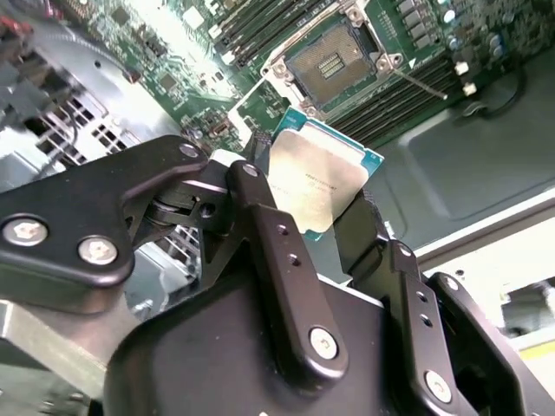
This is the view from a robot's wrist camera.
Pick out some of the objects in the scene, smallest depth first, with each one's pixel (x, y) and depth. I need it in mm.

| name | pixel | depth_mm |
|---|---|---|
| black memory slot | [244, 21] | 265 |
| black memory slot | [250, 35] | 271 |
| black memory slot | [252, 48] | 277 |
| metal CPU socket | [339, 59] | 282 |
| green motherboard | [225, 71] | 292 |
| black memory slot | [400, 88] | 293 |
| black memory slot | [410, 109] | 304 |
| black memory slot | [388, 113] | 306 |

